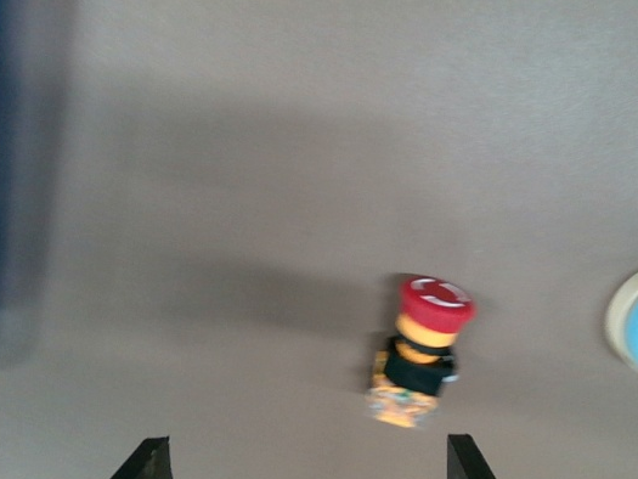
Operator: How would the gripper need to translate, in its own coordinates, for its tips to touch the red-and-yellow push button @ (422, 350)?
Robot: Right by 5.3 cm, up by 1.2 cm, forward by 7.5 cm
